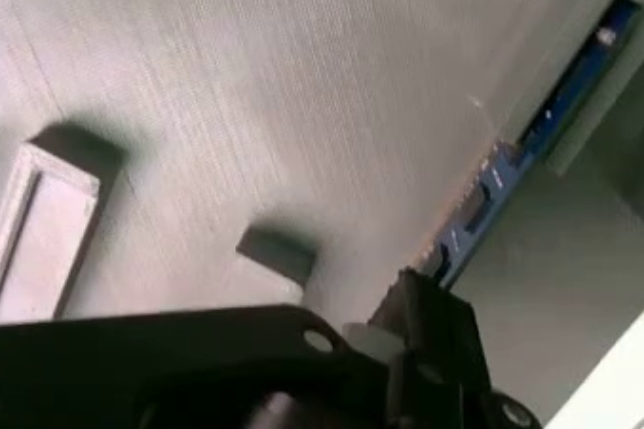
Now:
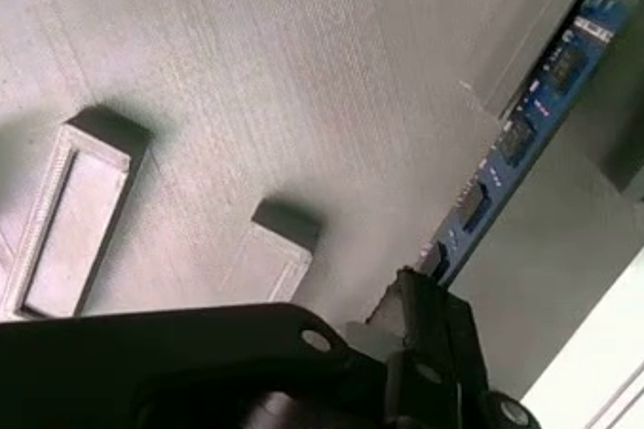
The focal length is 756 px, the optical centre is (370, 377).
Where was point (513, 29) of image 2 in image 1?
[532, 49]
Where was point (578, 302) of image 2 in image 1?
[592, 346]
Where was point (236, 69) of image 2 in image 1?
[219, 84]
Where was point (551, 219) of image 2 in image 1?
[567, 256]
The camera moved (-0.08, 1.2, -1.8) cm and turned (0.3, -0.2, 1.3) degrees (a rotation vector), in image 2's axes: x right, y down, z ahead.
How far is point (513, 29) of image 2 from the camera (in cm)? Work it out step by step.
In image 1: (532, 49)
Lens distortion: small
Corrected for the turn = (532, 49) rotated by (-0.3, 0.2, -1.3) degrees = (527, 50)
Shift in y = 50 - 29 = 21 px
Pixels from centre = 50 - 377 = -327 px
Depth = (focal length · move down - pixels from centre · move ahead) / shift = (756 · 1.2 - (-327) · (-1.8)) / 21 = (907.2 - 588.6) / 21 = 318.6 / 21 = 15.2 cm
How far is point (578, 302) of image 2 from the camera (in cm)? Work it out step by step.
In image 1: (592, 346)
Lens distortion: small
Corrected for the turn = (592, 346) rotated by (-0.3, 0.2, -1.3) degrees = (594, 345)
Shift in y = 345 - 302 = 43 px
Pixels from centre = 345 - 377 = -32 px
Depth = (focal length · move down - pixels from centre · move ahead) / shift = (756 · 1.2 - (-32) · (-1.8)) / 43 = (907.2 - 57.6) / 43 = 849.6 / 43 = 19.8 cm
